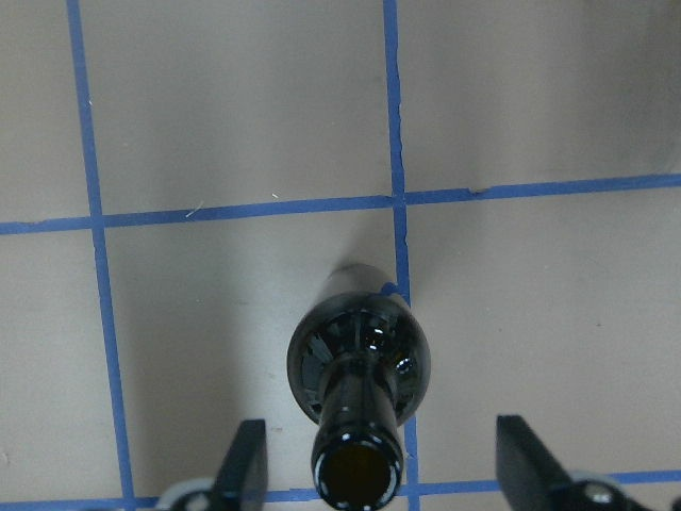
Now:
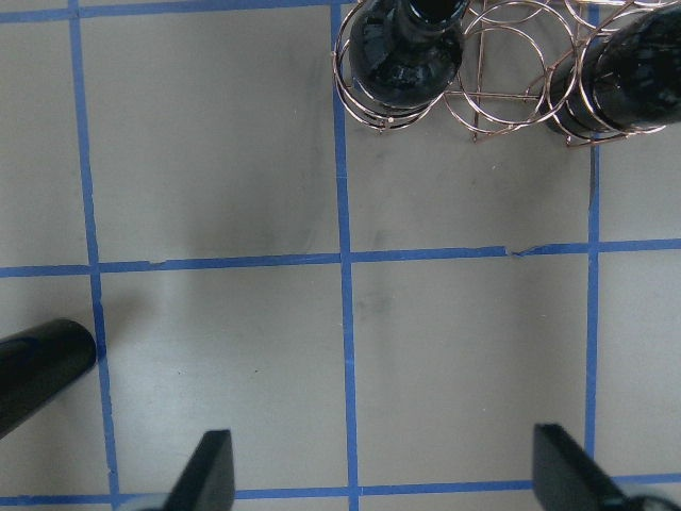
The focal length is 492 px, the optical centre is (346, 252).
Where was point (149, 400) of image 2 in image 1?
[462, 365]
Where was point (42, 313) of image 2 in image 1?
[330, 258]
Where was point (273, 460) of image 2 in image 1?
[615, 437]
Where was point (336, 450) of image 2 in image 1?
out of view
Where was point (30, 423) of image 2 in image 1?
hidden
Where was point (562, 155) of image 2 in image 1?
out of view
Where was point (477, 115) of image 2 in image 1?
out of view
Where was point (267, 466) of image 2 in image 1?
[607, 445]
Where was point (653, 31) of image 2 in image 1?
out of view
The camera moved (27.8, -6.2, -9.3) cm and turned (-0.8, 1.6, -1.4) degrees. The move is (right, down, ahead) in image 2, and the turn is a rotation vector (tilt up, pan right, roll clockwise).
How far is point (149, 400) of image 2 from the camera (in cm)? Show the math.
In image 1: (462, 365)
Lens distortion: small
With the camera's turn undone = (462, 365) rotated by (0.8, -1.6, 1.4) degrees = (445, 360)
Shift in x = 445 − 149 = 296 px
Pixels from centre = 445 − 346 = 99 px
Depth = (focal length × move right − pixels from centre × move ahead) ÷ shift = (492 × 27.8 − 99 × (-9.3)) ÷ 296 = (13677.6 − (-920.7)) ÷ 296 = 14598.3 ÷ 296 = 49.3 cm
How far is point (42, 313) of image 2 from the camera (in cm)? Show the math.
In image 1: (330, 258)
Lens distortion: small
With the camera's turn undone = (330, 258) rotated by (0.8, -1.6, 1.4) degrees = (316, 251)
Shift in x = 316 − 42 = 274 px
Pixels from centre = 316 − 346 = -30 px
Depth = (focal length × move right − pixels from centre × move ahead) ÷ shift = (492 × 27.8 − (-30) × (-9.3)) ÷ 274 = (13677.6 − 279) ÷ 274 = 13398.6 ÷ 274 = 48.9 cm
